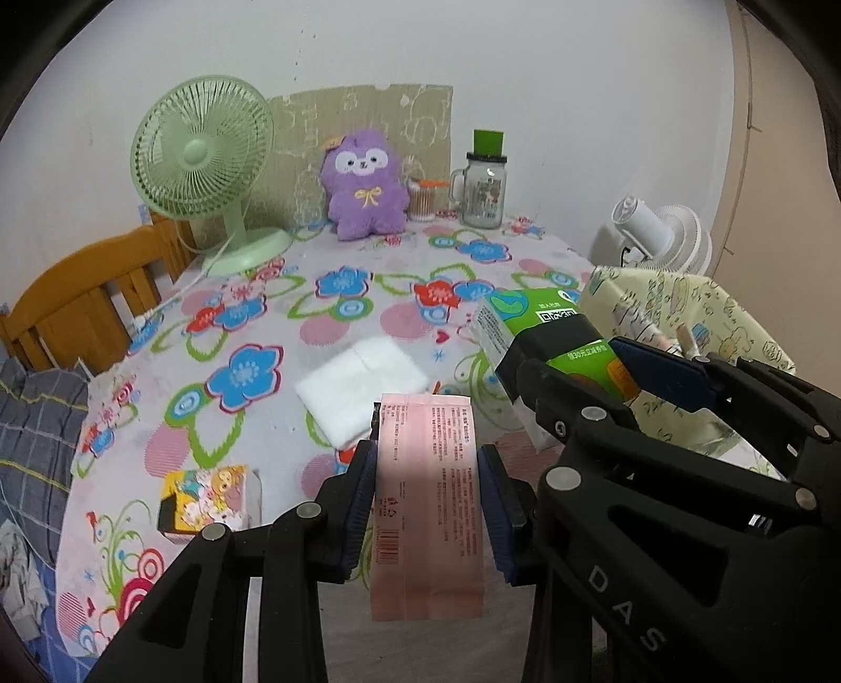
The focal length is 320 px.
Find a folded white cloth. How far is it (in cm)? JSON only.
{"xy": [363, 389], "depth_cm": 23.3}
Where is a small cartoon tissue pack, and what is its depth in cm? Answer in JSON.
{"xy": [211, 499], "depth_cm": 15.9}
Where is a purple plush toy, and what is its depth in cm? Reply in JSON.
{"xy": [366, 184], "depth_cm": 46.5}
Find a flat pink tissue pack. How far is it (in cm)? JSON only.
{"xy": [427, 505], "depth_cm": 10.7}
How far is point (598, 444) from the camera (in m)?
0.065
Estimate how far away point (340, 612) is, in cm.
13.9
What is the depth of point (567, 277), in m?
0.418
